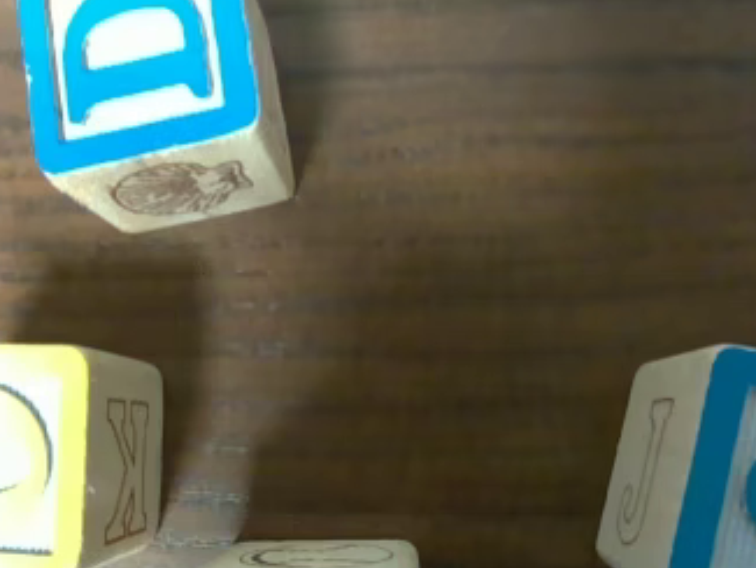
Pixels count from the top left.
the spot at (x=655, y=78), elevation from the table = 0 in.
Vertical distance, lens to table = 5 in.
